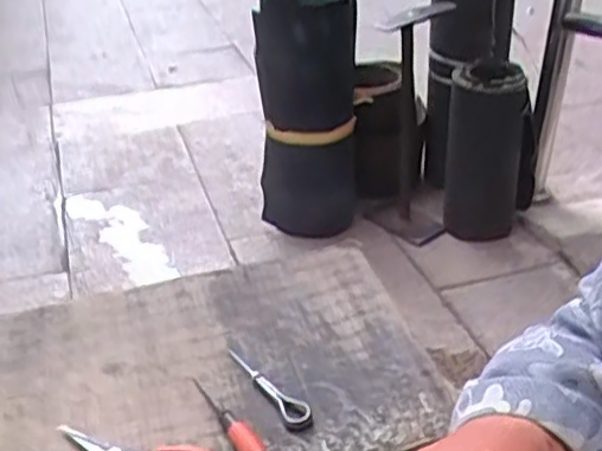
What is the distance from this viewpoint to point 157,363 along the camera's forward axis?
822 millimetres

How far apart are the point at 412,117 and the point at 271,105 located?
314mm

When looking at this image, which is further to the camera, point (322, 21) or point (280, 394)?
point (322, 21)

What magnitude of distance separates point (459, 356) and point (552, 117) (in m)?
0.530

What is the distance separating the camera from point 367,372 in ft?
2.570

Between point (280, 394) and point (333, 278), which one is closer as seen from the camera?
point (280, 394)

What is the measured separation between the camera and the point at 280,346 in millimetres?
828

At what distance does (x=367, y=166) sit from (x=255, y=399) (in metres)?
0.656

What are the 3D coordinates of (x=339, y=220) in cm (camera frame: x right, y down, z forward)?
(6.9, -0.8, 134.6)

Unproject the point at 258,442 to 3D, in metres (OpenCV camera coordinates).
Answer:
(-0.040, 0.206, 0.715)

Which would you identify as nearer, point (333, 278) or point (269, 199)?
point (333, 278)

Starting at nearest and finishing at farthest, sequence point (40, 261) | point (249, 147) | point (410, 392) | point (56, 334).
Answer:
point (410, 392) < point (56, 334) < point (40, 261) < point (249, 147)

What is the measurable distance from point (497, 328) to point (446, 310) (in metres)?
0.083

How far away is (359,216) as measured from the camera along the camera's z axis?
137.1 cm

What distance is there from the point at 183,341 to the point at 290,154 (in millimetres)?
504

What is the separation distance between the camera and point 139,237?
134.9cm

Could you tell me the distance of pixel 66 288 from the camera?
49.58 inches

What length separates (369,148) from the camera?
131.6cm

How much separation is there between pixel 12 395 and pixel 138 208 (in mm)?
643

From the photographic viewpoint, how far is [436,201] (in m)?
1.352

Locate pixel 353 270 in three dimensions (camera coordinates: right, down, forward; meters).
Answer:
(0.065, 0.055, 0.922)

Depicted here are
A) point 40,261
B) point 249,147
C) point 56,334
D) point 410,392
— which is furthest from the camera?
point 249,147

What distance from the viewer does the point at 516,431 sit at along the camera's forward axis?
10.34 inches
